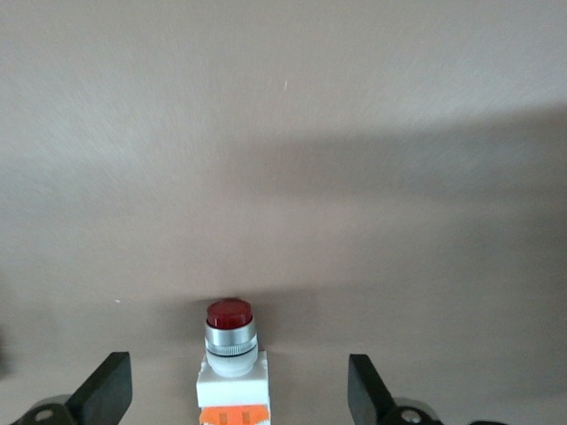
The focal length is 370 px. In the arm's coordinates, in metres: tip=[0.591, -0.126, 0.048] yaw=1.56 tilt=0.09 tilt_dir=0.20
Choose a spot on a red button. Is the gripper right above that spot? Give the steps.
Red button: at (232, 369)
Going straight down, the gripper lands at: (241, 351)
Offset right in the image ≈ -0.005 m
Offset up in the image ≈ -0.009 m
Image right, in the arm's axes = (cos(yaw), sin(yaw)) = (cos(1.56), sin(1.56)) = (0.011, 1.000)
Image up, in the arm's axes = (-sin(yaw), cos(yaw)) = (-1.000, 0.011)
Move = offset right × image right + offset up × image up = -0.005 × (0.011, 1.000) + (-0.009) × (-1.000, 0.011) = (0.009, -0.005) m
Goal = tip + move = (0.591, -0.126) + (0.009, -0.005) = (0.600, -0.131) m
Length of the move = √(0.009² + (-0.005)²) = 0.010 m
Lined up (within 0.02 m)? 0.010 < 0.02, so yes
